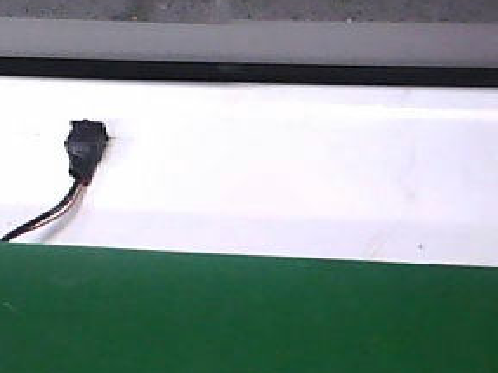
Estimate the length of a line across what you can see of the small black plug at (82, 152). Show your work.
True size ~ 3.7 cm
Edge pixels: (74, 177), (93, 121)
Apparent size = sqrt((93 - 74)**2 + (177 - 121)**2) = 59 px
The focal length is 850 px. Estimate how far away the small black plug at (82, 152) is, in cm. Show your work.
Depth = focal length * true size / apparent size = 850 * 3.7 / 59 = 53.3 cm
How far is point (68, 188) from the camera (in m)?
0.500
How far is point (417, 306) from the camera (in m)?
0.350
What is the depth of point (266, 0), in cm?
47.3
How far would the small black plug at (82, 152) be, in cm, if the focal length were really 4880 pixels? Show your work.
Depth = focal length * true size / apparent size = 4880 * 3.7 / 59 = 306.0 cm
